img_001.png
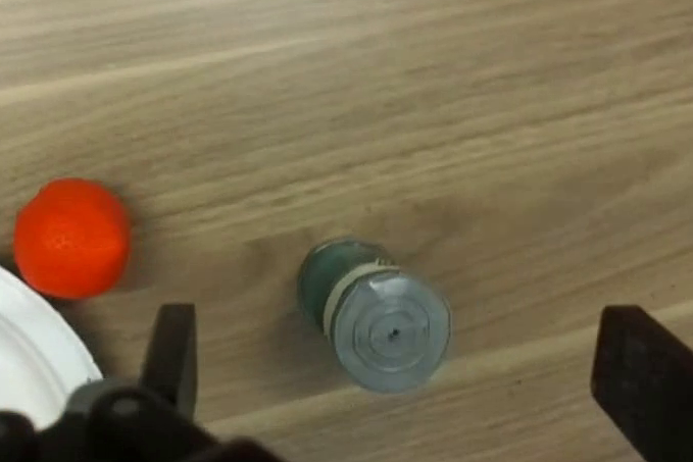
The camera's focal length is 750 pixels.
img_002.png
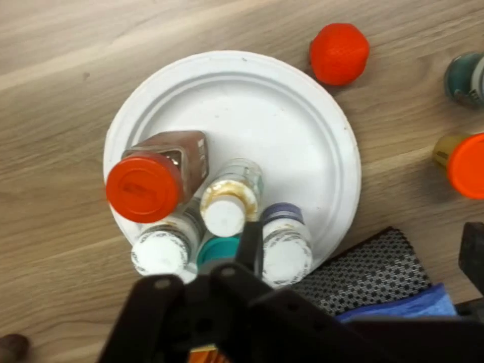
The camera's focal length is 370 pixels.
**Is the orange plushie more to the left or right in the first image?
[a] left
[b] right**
[a] left

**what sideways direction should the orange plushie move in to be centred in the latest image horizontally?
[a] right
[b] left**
[b] left

